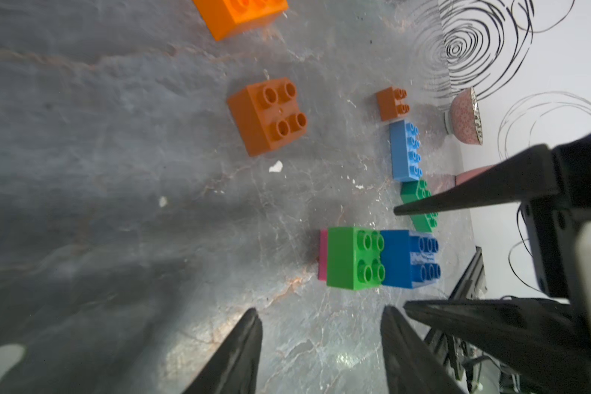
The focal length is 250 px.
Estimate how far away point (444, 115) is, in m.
0.554
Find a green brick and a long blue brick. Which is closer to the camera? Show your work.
Green brick: at (356, 271), depth ≈ 13.6 cm
Long blue brick: at (403, 132), depth ≈ 28.8 cm
Depths: 13.6 < 28.8
Closer to the camera: green brick
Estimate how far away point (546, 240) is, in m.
0.137
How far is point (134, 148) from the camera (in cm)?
9.7
